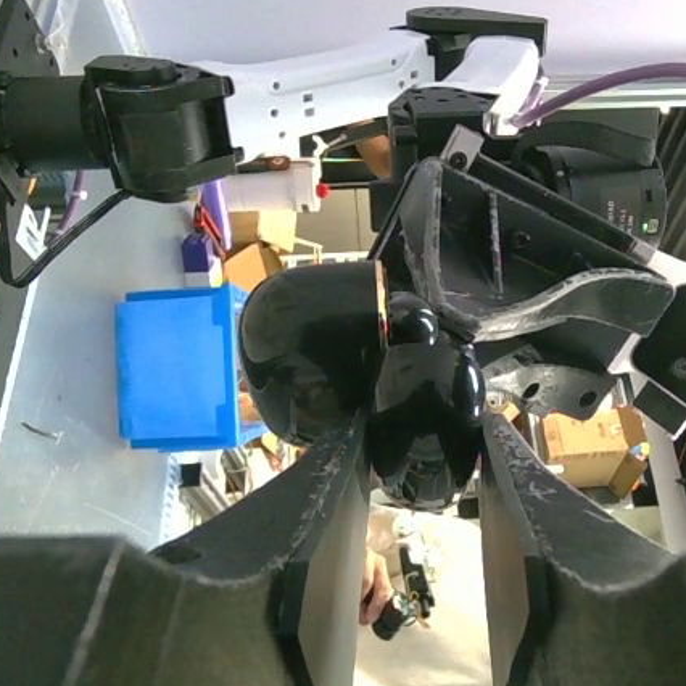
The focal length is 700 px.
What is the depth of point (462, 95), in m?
0.39
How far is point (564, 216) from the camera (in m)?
0.25
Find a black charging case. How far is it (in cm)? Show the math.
Location: (308, 347)
Edges: (239, 357), (382, 350)
Apparent size = sqrt((382 - 239)^2 + (357 - 350)^2) = 143 px
Real size ≈ 2.9 cm
Depth = focal length * real size / apparent size = 700 * 2.9 / 143 = 14.2 cm
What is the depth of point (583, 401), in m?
0.26
